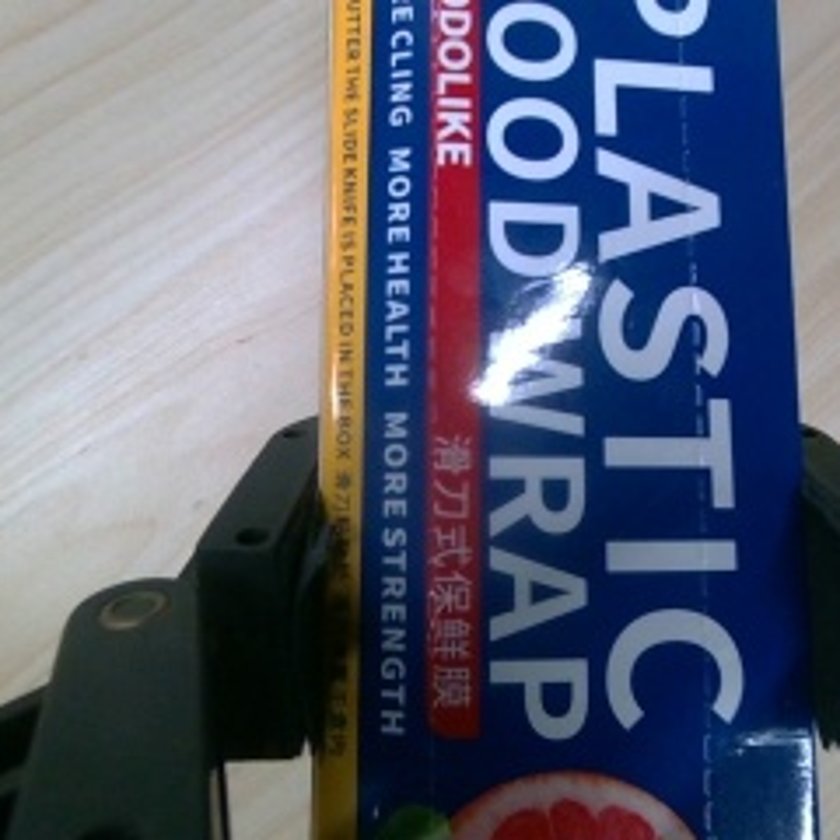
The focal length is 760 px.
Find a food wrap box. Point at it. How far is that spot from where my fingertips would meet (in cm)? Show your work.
Where the fingertips would meet: pixel (530, 470), depth ≈ 11.4 cm
Food wrap box: pixel (565, 596), depth ≈ 8.2 cm
Ahead = object depth − fingertip depth = 8.2 − 11.4 = -3.2 cm
Right of the fingertips ≈ 0.1 cm
Down from the fingertips ≈ 1.2 cm
Straight-line distance = √(ahead² + right² + down²) = √((-3.2)² + 0.1² + 1.2²) = 3.4 cm
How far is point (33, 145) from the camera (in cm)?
21.6
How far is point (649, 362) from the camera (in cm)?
8.7
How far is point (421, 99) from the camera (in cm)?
8.9
